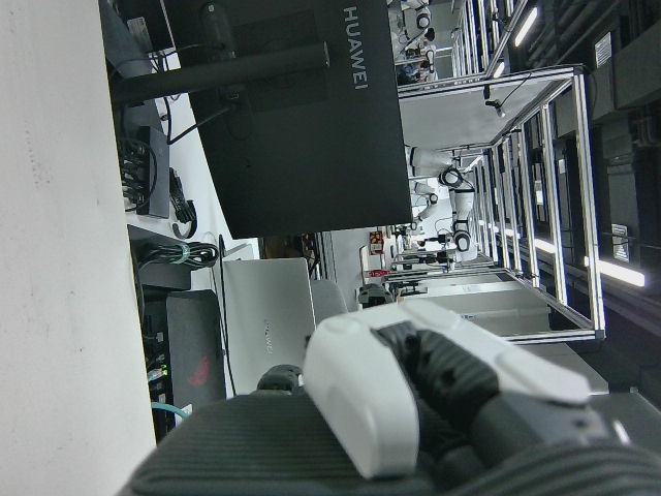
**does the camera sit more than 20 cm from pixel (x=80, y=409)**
Yes

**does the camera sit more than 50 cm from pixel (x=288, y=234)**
Yes

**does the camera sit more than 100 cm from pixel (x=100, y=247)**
No

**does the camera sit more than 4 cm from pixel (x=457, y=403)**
Yes

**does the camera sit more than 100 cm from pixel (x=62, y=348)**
No

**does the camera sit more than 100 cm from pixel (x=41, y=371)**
No

